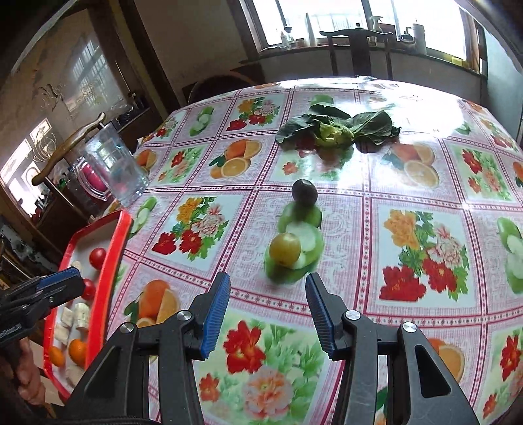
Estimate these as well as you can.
Measured across, the yellow-green fruit at 284,247 comes to 1.0 inches.
In the real scene, the yellow-green fruit at 284,247 and the dark plum at 304,193 are separated by 2.4 inches, point to point.
The depth of the leafy green vegetable at 336,129 is 8.6 inches.
When the yellow-green fruit at 284,247 and the dark plum at 304,193 are compared by camera distance, the farther is the dark plum.
